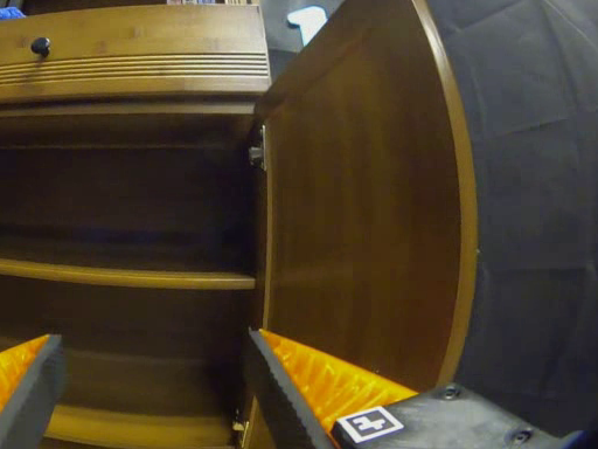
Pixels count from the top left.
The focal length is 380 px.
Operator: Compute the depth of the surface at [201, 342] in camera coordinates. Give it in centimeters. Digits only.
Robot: 77.4
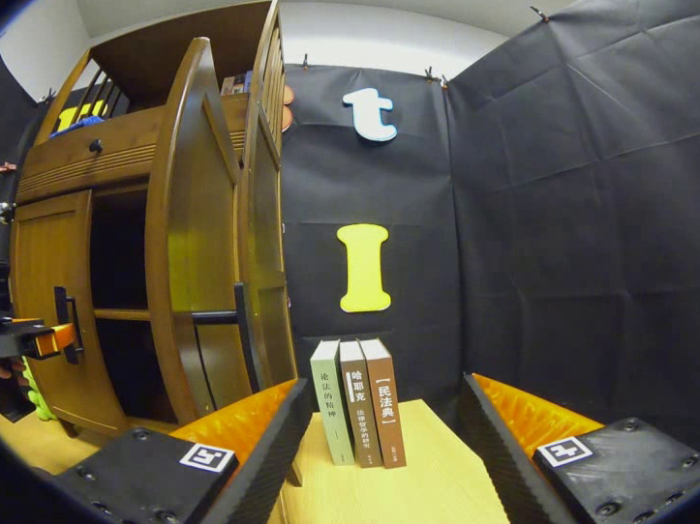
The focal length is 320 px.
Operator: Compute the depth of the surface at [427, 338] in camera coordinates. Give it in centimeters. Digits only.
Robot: 106.3
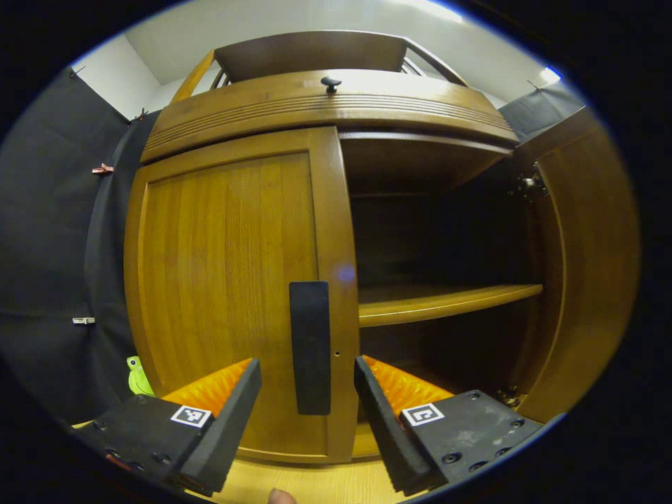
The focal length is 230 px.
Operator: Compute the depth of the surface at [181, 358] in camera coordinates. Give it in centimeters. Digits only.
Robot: 19.3
